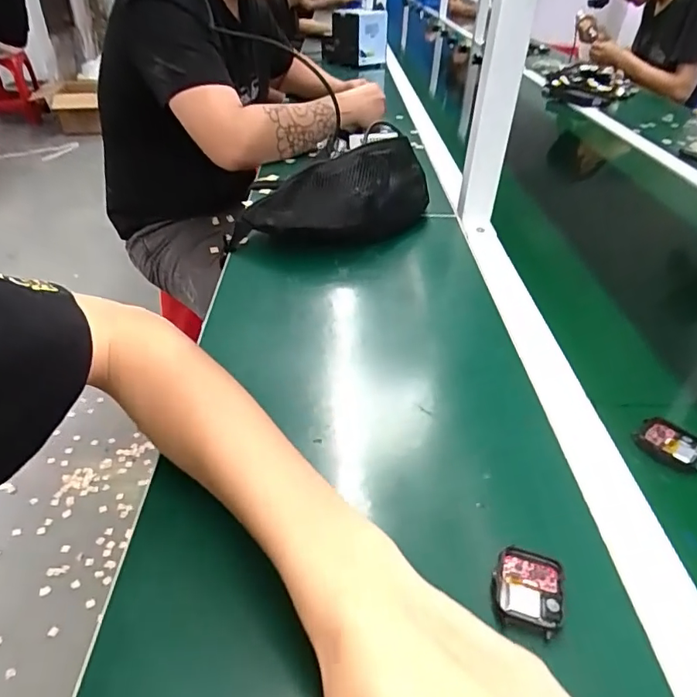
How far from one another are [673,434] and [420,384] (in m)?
0.30

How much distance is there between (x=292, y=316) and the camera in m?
0.52

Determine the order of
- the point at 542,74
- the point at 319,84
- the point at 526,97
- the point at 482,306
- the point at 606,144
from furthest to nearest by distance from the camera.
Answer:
the point at 606,144
the point at 542,74
the point at 526,97
the point at 319,84
the point at 482,306

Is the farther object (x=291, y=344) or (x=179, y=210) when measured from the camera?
(x=179, y=210)

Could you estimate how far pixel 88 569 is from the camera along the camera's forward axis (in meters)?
1.06

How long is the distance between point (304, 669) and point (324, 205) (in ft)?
1.57

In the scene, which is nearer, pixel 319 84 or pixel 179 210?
pixel 179 210

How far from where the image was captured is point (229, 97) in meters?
0.86

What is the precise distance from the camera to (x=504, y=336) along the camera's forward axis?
61.3cm

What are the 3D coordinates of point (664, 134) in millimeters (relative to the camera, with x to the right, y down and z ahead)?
(685, -465, 1113)

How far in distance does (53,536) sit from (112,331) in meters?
1.02

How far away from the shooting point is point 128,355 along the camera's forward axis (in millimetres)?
338

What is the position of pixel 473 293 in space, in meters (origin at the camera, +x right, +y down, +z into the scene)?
(0.143, -0.063, 0.590)

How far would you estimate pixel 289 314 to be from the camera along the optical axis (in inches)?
20.71

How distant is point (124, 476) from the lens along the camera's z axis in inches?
49.28

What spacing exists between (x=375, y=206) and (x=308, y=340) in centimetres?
23.5

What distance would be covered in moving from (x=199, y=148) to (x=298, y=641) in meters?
0.86

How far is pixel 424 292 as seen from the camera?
0.58 meters

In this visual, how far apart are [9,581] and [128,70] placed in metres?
1.03

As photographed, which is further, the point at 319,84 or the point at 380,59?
the point at 380,59

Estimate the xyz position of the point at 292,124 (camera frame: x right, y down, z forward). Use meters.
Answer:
(-0.098, -0.389, 0.891)

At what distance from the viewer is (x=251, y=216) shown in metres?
0.63

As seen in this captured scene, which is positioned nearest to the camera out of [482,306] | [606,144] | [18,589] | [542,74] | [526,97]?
[482,306]
